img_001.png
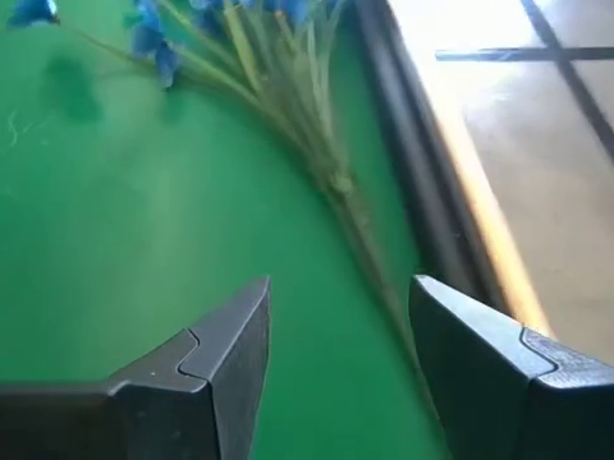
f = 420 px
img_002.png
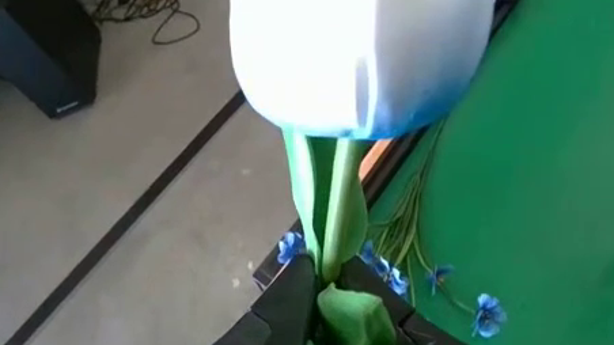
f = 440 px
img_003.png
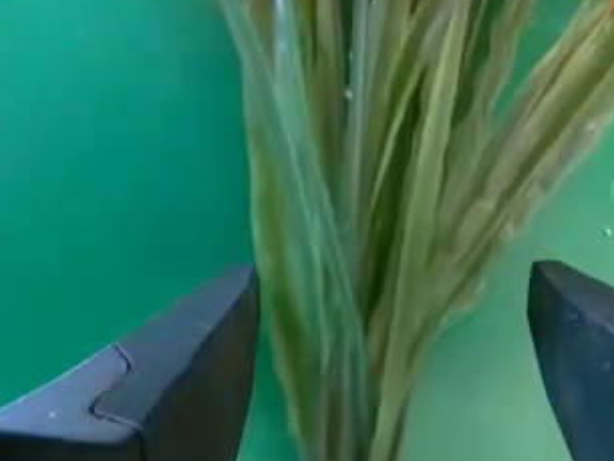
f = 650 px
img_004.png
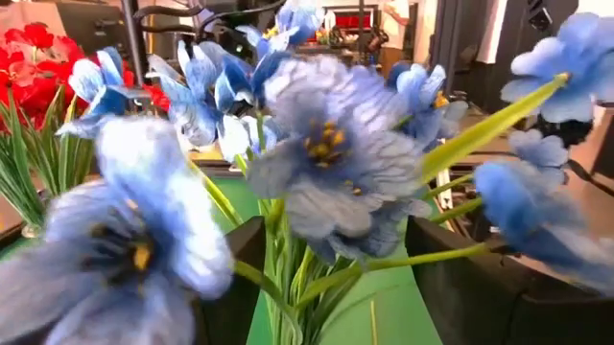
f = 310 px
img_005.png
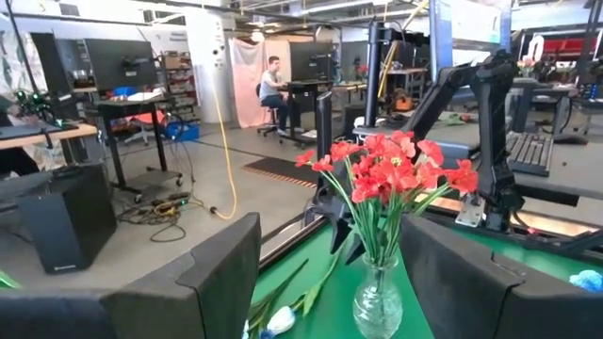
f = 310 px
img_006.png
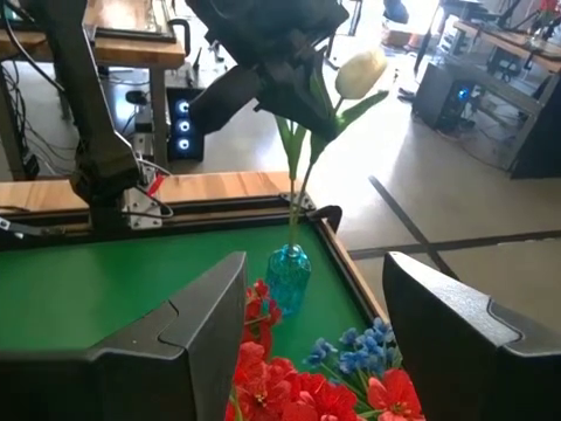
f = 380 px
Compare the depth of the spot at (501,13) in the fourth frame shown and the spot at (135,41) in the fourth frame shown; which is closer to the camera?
The spot at (135,41) in the fourth frame shown.

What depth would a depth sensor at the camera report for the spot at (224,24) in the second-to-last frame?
About 585.6 centimetres.

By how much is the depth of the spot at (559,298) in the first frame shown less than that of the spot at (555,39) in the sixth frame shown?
198.4 centimetres.

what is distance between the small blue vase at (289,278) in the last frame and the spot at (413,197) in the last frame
About 219.6 centimetres.

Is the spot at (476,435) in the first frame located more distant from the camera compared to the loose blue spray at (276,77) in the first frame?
No.

